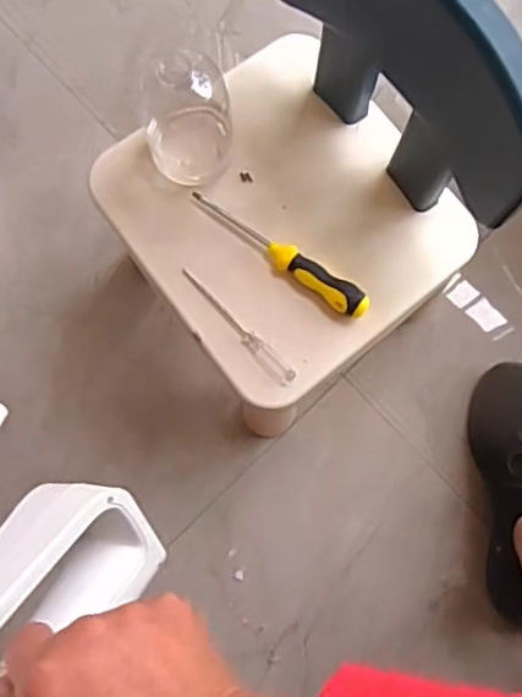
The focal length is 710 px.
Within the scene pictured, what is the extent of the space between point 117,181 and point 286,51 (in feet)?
0.587

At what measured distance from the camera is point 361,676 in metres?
0.302

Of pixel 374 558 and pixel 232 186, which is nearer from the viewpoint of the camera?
pixel 232 186

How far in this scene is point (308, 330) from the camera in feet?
1.779

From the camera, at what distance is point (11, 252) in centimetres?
79.7

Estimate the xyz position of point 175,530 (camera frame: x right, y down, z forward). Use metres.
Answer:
(-0.086, 0.181, 0.758)

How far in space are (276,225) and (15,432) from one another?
1.283 feet

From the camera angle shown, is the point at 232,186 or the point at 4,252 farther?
the point at 4,252

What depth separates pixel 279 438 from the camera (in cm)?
76.9

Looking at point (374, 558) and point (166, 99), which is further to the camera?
point (374, 558)

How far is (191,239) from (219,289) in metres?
0.047

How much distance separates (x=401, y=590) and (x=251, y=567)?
0.153 metres

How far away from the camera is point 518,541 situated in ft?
2.117

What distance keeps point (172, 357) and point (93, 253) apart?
147 mm

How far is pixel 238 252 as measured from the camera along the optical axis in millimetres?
556

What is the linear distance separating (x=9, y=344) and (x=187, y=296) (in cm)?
31.7

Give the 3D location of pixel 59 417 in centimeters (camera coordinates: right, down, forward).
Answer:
(-21.2, 6.9, 78.1)

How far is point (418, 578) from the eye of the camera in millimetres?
741

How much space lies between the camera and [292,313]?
545 mm

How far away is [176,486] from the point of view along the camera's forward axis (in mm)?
762

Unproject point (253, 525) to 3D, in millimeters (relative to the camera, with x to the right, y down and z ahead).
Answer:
(-6, 178, 761)
